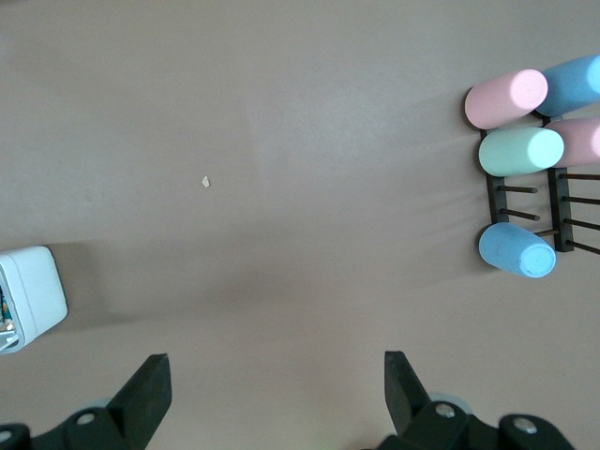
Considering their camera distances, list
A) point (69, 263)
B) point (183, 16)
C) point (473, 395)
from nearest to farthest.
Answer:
point (183, 16)
point (69, 263)
point (473, 395)

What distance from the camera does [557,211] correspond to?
62.9 centimetres

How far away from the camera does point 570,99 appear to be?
533mm

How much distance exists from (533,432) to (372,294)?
582 millimetres

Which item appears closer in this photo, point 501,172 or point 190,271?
point 501,172

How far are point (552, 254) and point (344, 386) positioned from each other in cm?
42.7

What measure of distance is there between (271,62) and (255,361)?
1.761ft

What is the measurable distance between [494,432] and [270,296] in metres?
0.581

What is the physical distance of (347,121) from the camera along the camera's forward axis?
2.001ft

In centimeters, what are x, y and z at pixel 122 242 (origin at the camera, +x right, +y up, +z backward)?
(-32.3, -2.9, -64.8)

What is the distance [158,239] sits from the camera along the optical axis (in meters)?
0.648

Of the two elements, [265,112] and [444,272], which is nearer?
[265,112]

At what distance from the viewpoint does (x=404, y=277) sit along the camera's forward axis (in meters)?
0.658

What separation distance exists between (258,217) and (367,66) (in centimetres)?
31.2

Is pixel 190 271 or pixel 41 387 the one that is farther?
pixel 41 387

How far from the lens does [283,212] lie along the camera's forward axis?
2.093ft

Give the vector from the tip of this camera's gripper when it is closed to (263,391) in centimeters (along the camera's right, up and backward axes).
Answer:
(-6.4, -26.0, -53.7)

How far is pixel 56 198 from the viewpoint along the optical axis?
634mm

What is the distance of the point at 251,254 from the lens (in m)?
0.652

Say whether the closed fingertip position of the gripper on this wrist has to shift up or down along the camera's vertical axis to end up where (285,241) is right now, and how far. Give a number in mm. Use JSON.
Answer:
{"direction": "up", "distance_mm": 33}

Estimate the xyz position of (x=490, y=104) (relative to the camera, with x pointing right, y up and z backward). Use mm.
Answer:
(284, 184, -543)

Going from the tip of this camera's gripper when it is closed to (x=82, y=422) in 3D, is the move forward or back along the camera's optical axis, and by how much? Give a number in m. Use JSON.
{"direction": "back", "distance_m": 0.063}

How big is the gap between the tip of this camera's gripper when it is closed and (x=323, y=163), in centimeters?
49.1

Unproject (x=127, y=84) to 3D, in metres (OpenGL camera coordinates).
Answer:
(-0.291, 0.237, -0.601)

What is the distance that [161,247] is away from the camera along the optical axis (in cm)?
65.0

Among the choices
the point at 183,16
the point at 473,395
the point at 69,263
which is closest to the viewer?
the point at 183,16

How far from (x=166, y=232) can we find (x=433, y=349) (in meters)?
0.539
